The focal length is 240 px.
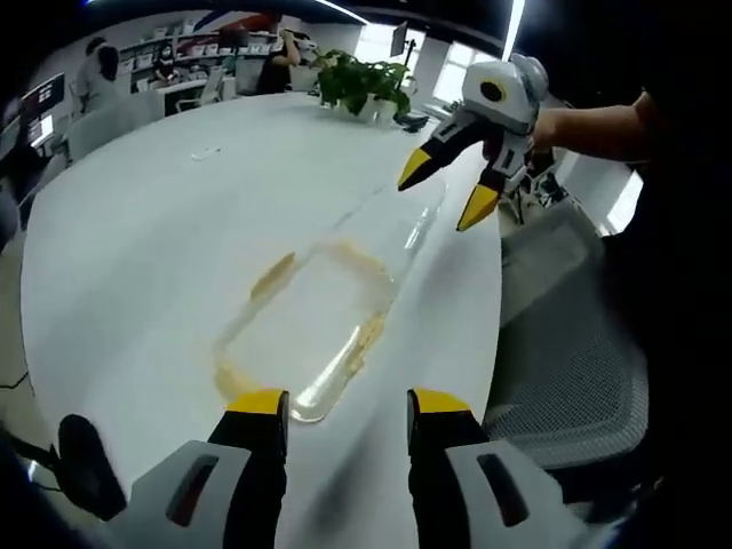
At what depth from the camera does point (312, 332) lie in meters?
0.209

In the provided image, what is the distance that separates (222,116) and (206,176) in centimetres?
51.2

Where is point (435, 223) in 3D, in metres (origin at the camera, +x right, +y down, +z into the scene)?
(0.130, -0.090, 0.387)

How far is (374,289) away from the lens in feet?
0.849

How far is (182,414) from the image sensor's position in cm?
12.8

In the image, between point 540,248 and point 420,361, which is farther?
point 540,248

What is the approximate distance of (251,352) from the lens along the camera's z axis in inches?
7.13

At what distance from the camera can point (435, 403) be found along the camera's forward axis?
9.0 centimetres

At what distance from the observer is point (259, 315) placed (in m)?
0.206

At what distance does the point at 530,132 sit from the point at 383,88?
70.1 centimetres

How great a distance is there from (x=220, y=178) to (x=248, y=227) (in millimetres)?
152

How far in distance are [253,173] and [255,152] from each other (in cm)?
10.4

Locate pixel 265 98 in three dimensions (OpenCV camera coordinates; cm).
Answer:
(-44.5, -86.2, 87.6)

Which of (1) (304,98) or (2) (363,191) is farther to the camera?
(1) (304,98)

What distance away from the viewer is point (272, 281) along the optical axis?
208 mm

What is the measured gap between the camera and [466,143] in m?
0.218

